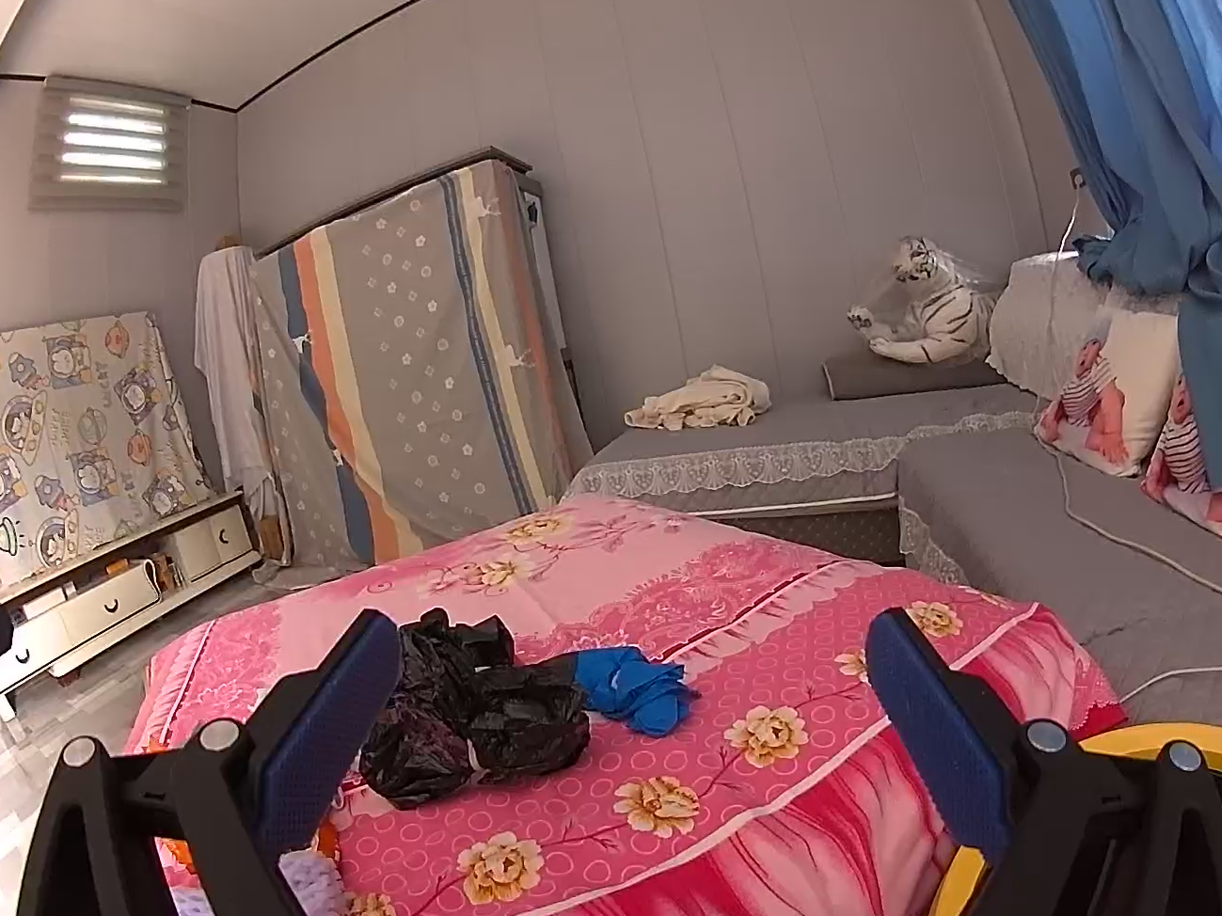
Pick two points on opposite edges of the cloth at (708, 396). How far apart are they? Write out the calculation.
True size: about 46.2 cm
Edges: (643, 401), (769, 393)
Size in the image = sqrt((769 - 643)^2 + (401 - 393)^2) = 126 px
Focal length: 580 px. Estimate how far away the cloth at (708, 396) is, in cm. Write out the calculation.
Depth = focal length * true size / size in the image = 580 * 46.2 / 126 = 212.7 cm
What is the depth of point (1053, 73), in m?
1.261
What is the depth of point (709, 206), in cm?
232.5
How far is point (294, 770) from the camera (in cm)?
6.4
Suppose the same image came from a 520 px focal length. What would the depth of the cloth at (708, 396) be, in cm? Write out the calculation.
Depth = focal length * true size / size in the image = 520 * 46.2 / 126 = 190.7 cm
